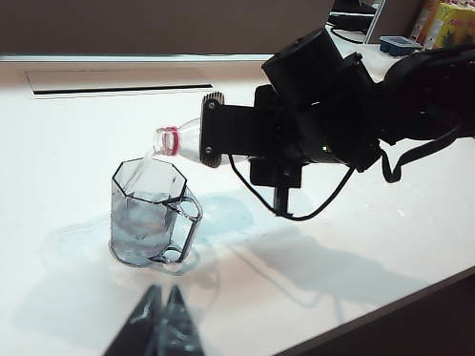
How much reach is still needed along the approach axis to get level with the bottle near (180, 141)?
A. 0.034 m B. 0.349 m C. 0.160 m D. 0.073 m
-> B. 0.349 m
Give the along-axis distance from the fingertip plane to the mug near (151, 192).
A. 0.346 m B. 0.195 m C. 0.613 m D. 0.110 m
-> A. 0.346 m
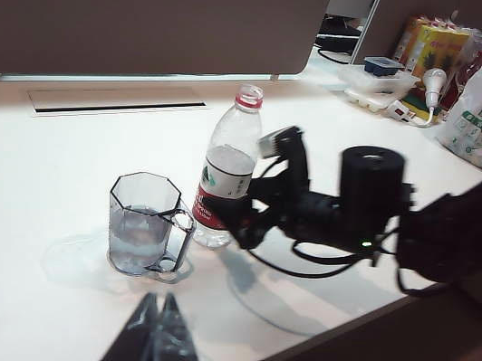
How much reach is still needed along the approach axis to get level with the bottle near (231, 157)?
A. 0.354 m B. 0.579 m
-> A. 0.354 m
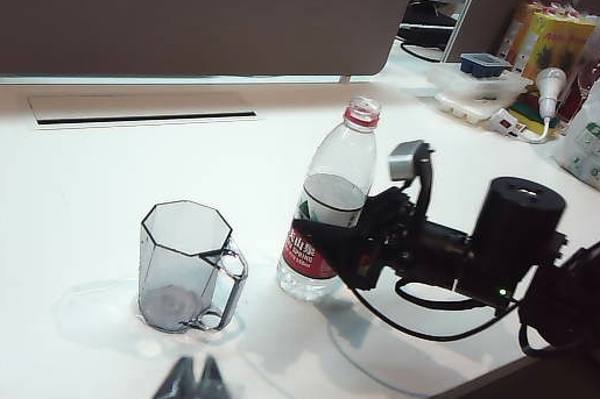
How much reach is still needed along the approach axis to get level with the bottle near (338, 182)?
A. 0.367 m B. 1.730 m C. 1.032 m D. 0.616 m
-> A. 0.367 m
